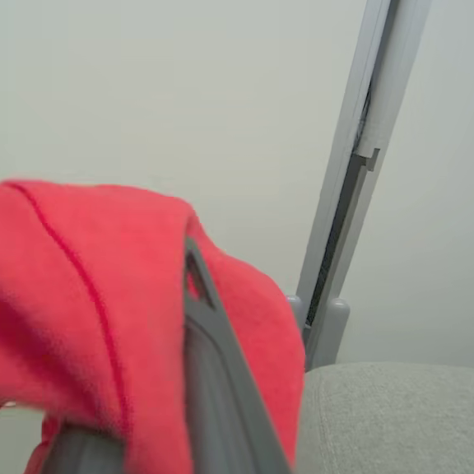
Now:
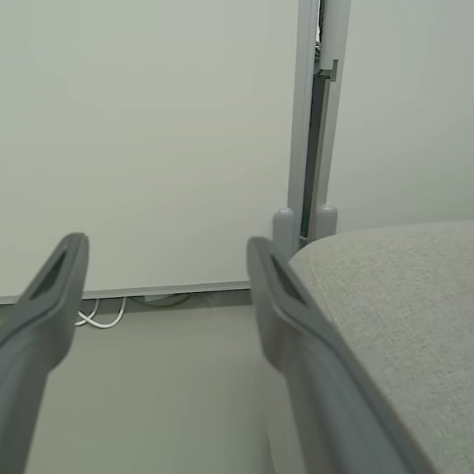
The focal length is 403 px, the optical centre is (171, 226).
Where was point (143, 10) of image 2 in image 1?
[175, 59]
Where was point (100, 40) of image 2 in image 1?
[122, 83]
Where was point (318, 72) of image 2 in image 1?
[357, 153]
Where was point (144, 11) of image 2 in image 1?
[176, 60]
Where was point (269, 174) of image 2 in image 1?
[282, 255]
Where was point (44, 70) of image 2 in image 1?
[55, 103]
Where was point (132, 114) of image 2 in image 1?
[143, 167]
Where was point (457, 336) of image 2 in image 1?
out of view
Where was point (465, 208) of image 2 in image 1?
out of view
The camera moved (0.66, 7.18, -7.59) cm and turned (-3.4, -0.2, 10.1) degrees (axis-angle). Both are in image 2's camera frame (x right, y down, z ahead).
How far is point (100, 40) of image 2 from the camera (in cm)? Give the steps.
In image 1: (122, 83)
Lens distortion: small
Without the rotation = (122, 83) rotated by (3.4, 0.2, -10.1) degrees = (95, 67)
Disparity in y = 67 - 40 = 27 px
Pixels from centre = 67 - 226 = -159 px
Depth = (focal length * move down - pixels from centre * move ahead) / disparity = (403 * 7.18 - (-159) * (-7.59)) / 27 = (2893.54 - 1206.81) / 27 = 1686.73 / 27 = 62.5 cm
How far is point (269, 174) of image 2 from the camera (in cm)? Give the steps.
In image 1: (282, 255)
Lens distortion: small
Without the rotation = (282, 255) rotated by (3.4, 0.2, -10.1) degrees = (285, 211)
Disparity in y = 211 - 174 = 37 px
Pixels from centre = 211 - 226 = -15 px
Depth = (focal length * move down - pixels from centre * move ahead) / disparity = (403 * 7.18 - (-15) * (-7.59)) / 37 = (2893.54 - 113.85) / 37 = 2779.69 / 37 = 75.1 cm
